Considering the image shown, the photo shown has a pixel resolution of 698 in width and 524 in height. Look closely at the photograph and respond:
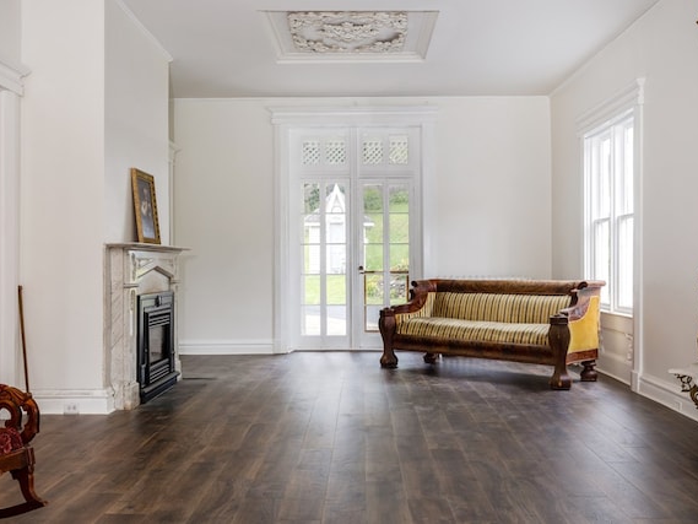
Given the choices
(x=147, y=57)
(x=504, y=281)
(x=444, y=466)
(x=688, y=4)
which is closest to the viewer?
(x=444, y=466)

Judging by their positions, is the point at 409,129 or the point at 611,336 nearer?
the point at 611,336

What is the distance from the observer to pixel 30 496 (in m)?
2.52

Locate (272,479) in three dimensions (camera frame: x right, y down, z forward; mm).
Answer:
(-366, 1043, 2922)

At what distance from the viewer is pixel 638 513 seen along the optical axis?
247 cm

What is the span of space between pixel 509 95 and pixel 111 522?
20.7 feet

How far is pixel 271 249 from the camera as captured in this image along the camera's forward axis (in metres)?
7.16

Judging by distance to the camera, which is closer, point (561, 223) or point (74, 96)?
point (74, 96)

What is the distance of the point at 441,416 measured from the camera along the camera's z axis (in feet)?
13.6

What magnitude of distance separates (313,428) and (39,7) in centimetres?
353

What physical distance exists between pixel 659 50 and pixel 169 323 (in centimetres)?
450

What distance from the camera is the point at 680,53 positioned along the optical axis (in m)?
4.28

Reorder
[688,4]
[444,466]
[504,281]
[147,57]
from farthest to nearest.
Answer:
[504,281]
[147,57]
[688,4]
[444,466]

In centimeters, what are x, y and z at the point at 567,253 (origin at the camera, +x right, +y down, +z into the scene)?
(241, -9, 670)

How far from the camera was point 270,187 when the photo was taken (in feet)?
23.6

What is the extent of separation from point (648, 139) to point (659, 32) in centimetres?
79

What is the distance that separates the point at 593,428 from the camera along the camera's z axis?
12.4 feet

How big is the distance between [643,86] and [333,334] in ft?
13.8

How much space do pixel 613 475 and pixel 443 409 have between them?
154cm

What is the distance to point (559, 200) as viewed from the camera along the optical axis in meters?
6.93

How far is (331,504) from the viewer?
2.60 metres

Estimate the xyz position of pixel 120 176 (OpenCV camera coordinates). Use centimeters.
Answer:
(-173, -65, 461)

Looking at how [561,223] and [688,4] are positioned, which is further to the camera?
[561,223]
